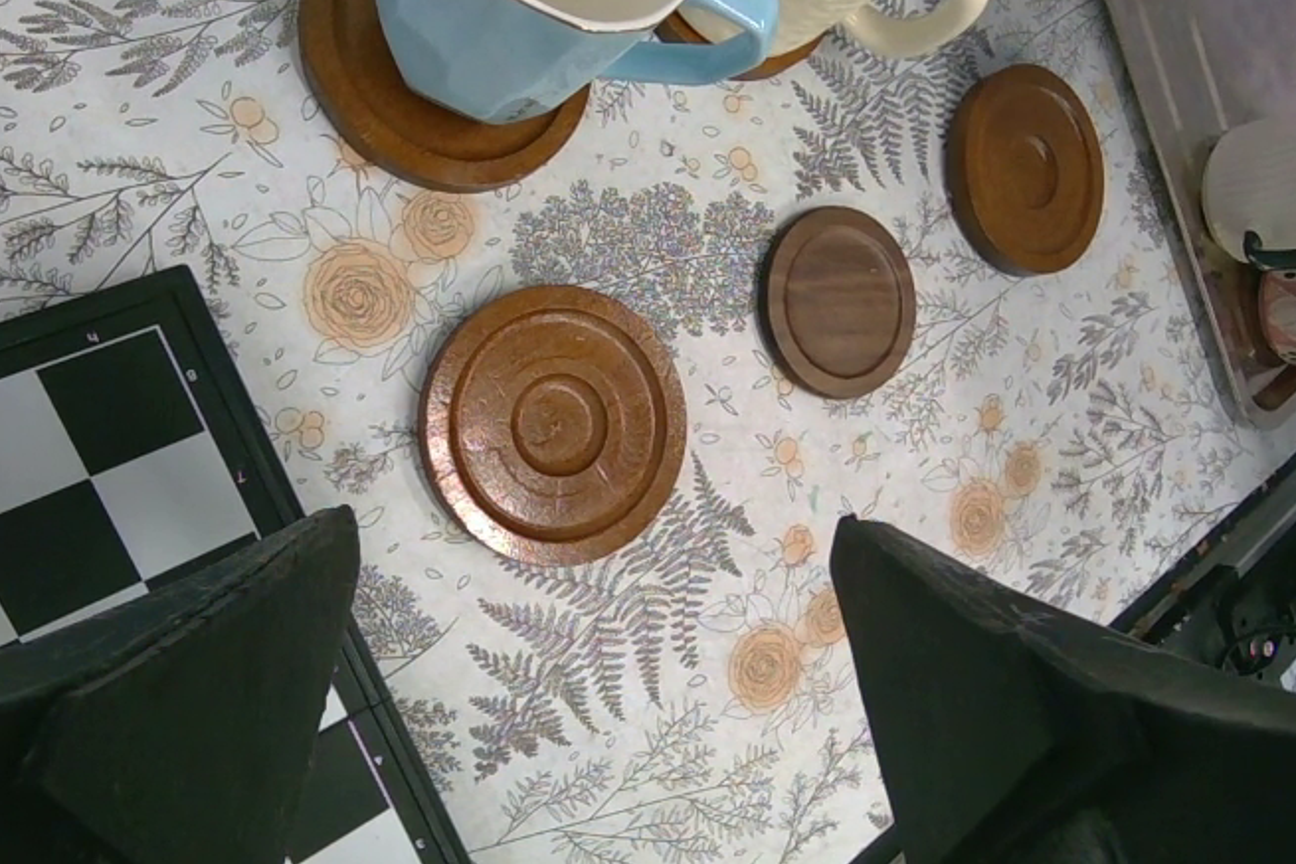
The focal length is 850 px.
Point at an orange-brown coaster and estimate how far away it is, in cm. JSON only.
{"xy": [1027, 176], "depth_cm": 44.7}
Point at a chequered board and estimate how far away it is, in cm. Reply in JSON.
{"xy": [8, 489], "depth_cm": 24.7}
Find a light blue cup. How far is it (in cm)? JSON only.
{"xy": [515, 24], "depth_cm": 22.0}
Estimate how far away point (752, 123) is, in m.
0.381
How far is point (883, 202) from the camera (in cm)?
41.3
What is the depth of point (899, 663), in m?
0.122
